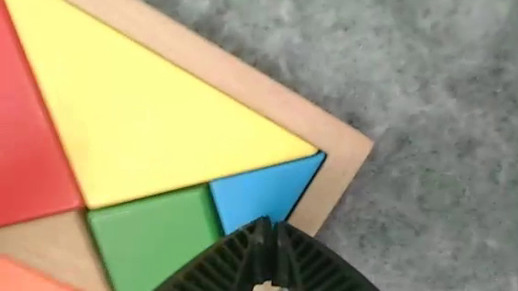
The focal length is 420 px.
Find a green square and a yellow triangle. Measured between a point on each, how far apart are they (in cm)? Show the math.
Green square: at (148, 236), depth: about 13.1 cm
Yellow triangle: at (145, 128), depth: about 12.4 cm
Gap in the image plane: about 3.3 cm
Depth gap = 13.1 - 12.4 = 0.7 cm
Straight-line distance = sqrt(gap in the image plane^2 + depth gap^2) = sqrt(3.3^2 + 0.7^2) = 3.4 cm
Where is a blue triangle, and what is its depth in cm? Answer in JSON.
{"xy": [266, 192], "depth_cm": 12.9}
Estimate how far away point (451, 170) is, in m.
0.133
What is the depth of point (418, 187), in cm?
13.4
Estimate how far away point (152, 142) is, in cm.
12.5
